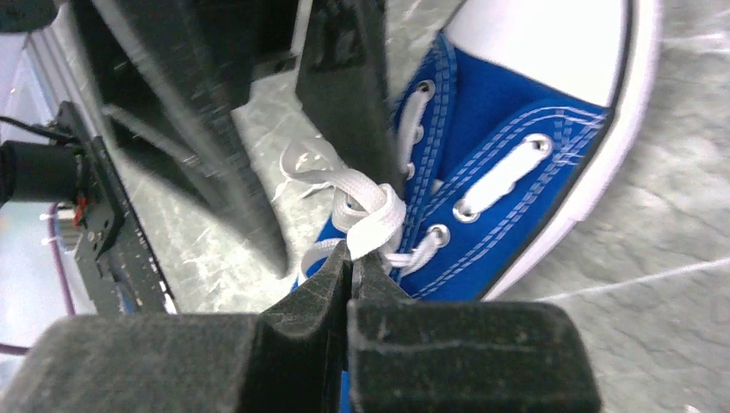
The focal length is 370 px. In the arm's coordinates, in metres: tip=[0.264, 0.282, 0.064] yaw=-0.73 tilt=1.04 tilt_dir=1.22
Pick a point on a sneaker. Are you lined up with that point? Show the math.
Sneaker: pixel (521, 105)
Where the gripper would land if lowered vertically: (418, 245)
Offset right in the picture: about 0.060 m
Offset up in the picture: about 0.053 m
Picture right, in the arm's axes = (cos(yaw), sin(yaw)) = (cos(-0.73), sin(-0.73)) = (0.745, -0.667)
Picture up, in the arm's axes = (-sin(yaw), cos(yaw)) = (0.667, 0.745)
Move = offset right * picture right + offset up * picture up = 0.060 * (0.745, -0.667) + 0.053 * (0.667, 0.745) = (0.080, -0.001) m
Goal = tip + move = (0.264, 0.282) + (0.080, -0.001) = (0.344, 0.281) m
Distance to move = sqrt(0.080^2 + (-0.001)^2) = 0.080 m
Lined up (within 0.02 m)? 0.080 >= 0.02, so no
